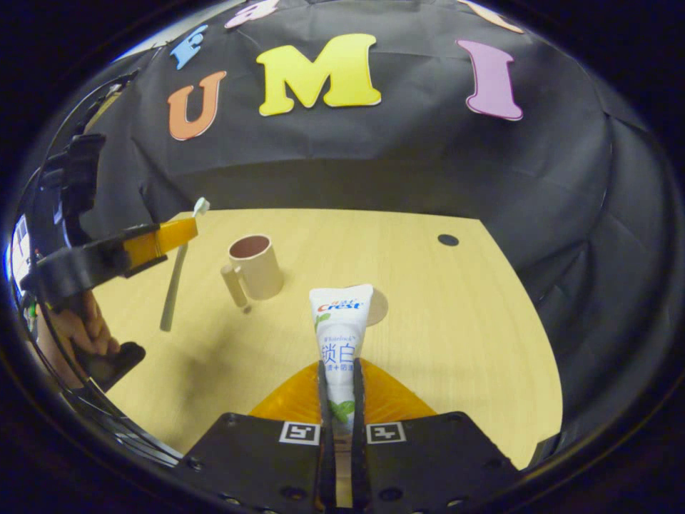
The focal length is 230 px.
Question: Work out how far the toothpaste at (340, 335) is from the counter at (472, 335). [cm] Round it. Format: JSON
Answer: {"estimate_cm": 25}

Question: Could you estimate how far the counter at (472, 335) is from the camera in cm? Round it. Format: JSON
Answer: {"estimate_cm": 28}

Question: depth of the cup at (256, 265)
[cm] Round it. Format: JSON
Answer: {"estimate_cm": 32}

Question: Would you say the toothpaste at (340, 335) lies more than 6 cm from where the camera is? Format: JSON
Answer: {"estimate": true}

Question: Find the distance between the cup at (256, 265) and pixel (484, 403). [cm] Round it. Format: JSON
Answer: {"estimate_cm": 38}

Question: Find which of pixel (428, 288) and pixel (223, 123) lies farther from the camera. Format: JSON
Answer: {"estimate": "pixel (223, 123)"}

Question: What's the 3D distance pixel (192, 161) to pixel (223, 123) in cm? Round it. Format: JSON
Answer: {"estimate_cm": 19}

Question: From the camera, how far is pixel (175, 213) in cm? Round it. Format: JSON
Answer: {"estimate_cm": 73}

